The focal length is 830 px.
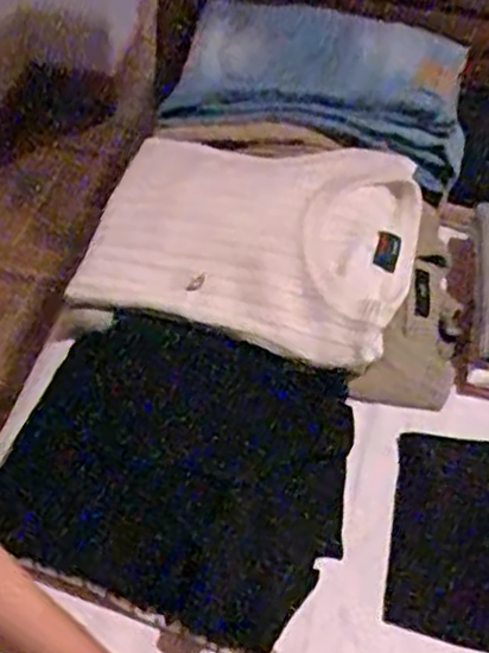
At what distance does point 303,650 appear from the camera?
22.05 inches

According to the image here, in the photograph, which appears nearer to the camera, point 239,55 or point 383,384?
point 383,384

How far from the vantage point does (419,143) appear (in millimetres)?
861

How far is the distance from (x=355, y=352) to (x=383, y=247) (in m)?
0.116

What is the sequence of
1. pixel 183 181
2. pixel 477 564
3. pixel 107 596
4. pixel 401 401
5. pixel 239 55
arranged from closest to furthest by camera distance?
pixel 107 596 < pixel 477 564 < pixel 401 401 < pixel 183 181 < pixel 239 55

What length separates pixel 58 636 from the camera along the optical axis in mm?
433

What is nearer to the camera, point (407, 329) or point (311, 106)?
point (407, 329)

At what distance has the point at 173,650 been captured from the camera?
0.549m

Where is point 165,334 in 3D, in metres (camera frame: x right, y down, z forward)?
(-0.069, 0.007, 0.729)

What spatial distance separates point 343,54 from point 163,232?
29.5 cm

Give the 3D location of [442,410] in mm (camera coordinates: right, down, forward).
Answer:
(168, 71, 710)

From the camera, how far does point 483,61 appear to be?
1141 millimetres

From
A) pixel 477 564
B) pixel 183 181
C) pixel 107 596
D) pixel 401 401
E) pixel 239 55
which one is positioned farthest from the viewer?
pixel 239 55

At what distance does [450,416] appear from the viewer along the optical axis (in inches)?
27.59

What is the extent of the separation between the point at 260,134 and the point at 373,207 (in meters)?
0.162

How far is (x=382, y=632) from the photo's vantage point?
1.895 ft

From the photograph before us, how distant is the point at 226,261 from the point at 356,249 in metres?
0.115

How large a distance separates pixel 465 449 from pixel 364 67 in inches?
16.69

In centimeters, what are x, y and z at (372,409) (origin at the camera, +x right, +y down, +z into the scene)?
(10.8, 7.0, 70.6)

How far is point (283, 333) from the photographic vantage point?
0.692m

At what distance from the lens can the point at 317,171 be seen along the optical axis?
782 mm

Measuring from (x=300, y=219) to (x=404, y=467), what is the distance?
232mm

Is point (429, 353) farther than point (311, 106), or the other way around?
point (311, 106)
